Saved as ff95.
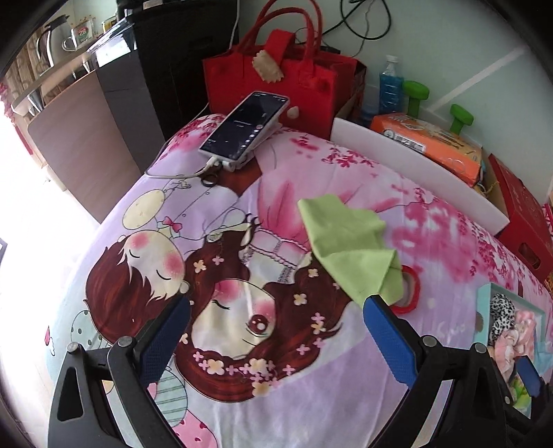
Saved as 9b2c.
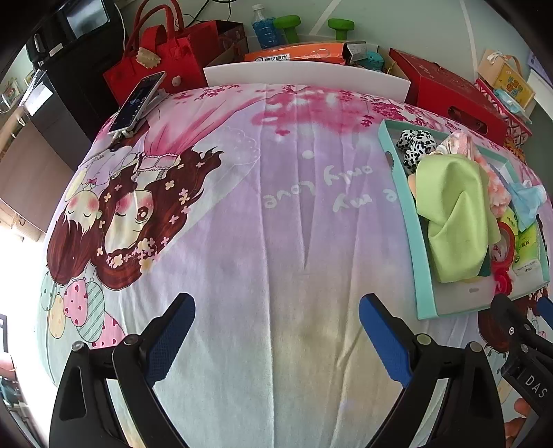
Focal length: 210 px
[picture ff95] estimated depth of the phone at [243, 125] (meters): 0.288
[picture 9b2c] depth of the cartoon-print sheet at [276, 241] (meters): 0.183
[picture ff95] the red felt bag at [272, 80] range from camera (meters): 0.316
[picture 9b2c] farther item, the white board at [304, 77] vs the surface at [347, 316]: white board at [304, 77]
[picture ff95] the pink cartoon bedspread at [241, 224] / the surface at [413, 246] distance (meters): 0.214
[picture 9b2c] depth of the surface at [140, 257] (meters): 0.185
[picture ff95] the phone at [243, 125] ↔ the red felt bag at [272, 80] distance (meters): 0.135
